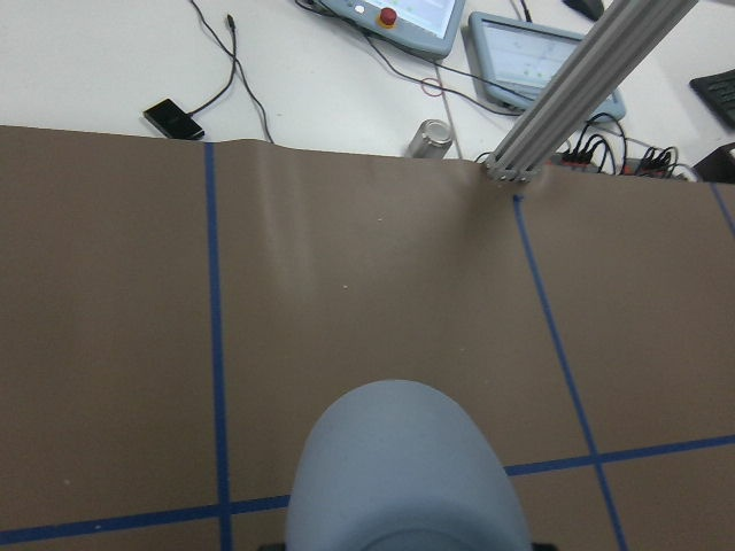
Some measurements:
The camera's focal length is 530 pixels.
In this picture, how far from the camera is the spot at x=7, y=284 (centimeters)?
48.7cm
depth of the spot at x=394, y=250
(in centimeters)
66.5cm
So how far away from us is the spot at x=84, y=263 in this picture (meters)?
0.519m
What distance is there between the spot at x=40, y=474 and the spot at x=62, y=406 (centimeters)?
5.6cm
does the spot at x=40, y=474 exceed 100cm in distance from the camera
no
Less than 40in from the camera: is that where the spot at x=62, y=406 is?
yes
